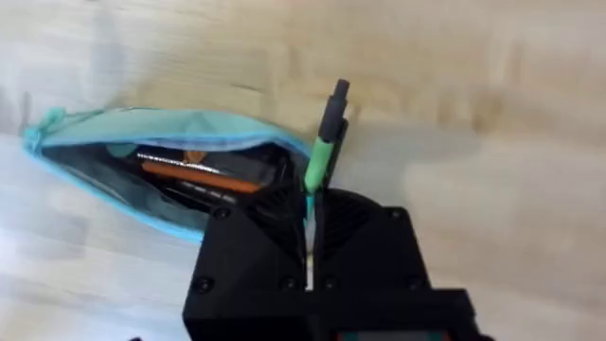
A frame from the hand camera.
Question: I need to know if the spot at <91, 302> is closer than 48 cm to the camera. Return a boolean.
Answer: true

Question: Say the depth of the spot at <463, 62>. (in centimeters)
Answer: From the viewpoint of this photo, the spot at <463, 62> is 33.0 cm away.

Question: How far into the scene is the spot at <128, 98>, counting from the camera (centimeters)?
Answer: The depth of the spot at <128, 98> is 33.9 cm.

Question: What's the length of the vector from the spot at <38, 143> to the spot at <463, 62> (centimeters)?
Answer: The distance separating the spot at <38, 143> and the spot at <463, 62> is roughly 35.7 cm.

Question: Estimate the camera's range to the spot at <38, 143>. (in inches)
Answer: The spot at <38, 143> appears at a camera distance of 9.5 in.

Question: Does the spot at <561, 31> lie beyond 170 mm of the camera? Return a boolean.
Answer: true

